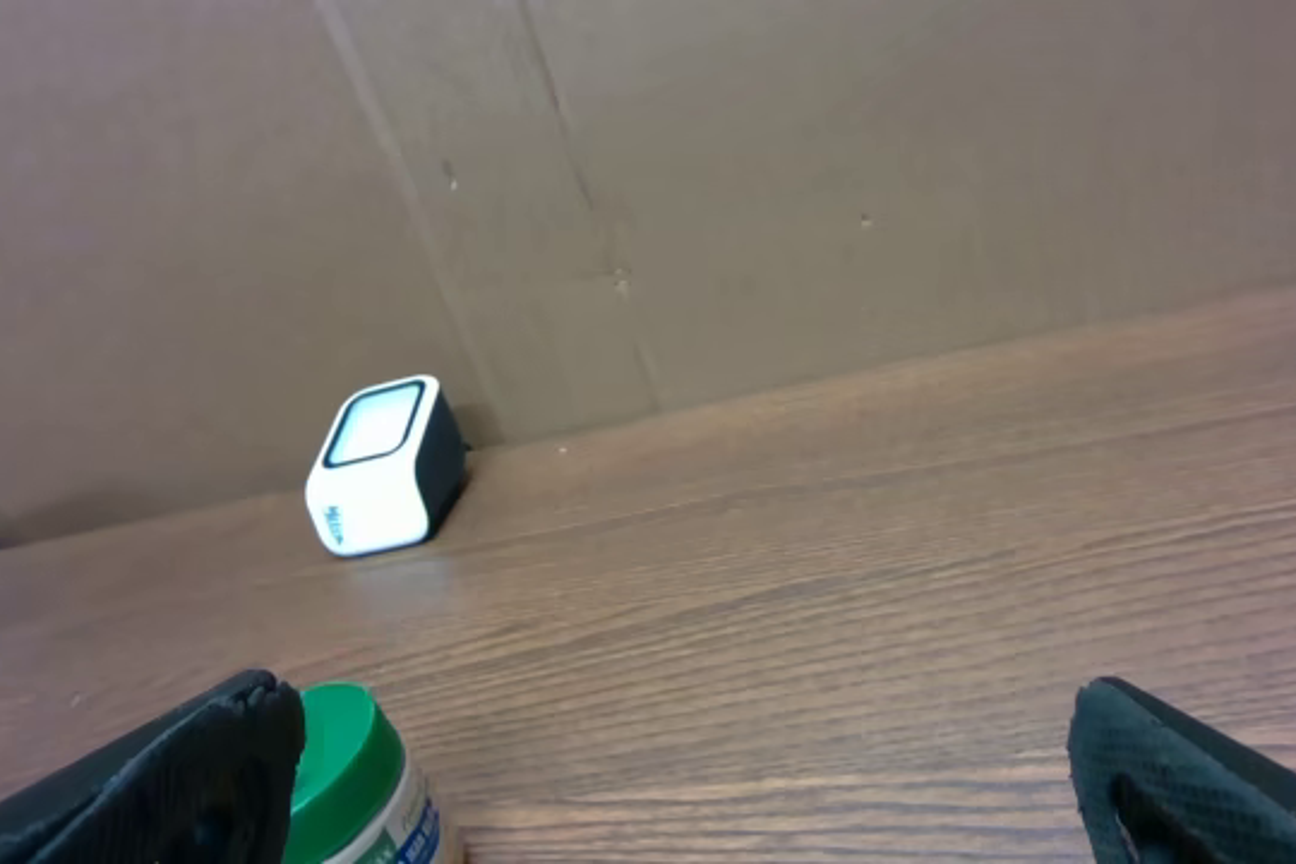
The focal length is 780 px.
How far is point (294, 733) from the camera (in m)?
0.09
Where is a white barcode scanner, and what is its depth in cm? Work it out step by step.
Location: (385, 481)
Edges: (305, 490), (464, 444)
Span in pixels = √((464 − 305)² + (490 − 444)²) = 166 px
Physical span ≈ 12.1 cm
Depth = focal length × physical span ÷ span in pixels = 780 × 12.1 ÷ 166 = 56.9 cm
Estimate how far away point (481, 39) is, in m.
0.55
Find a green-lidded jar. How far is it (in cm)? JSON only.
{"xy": [363, 807], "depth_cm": 25.4}
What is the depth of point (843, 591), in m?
0.39
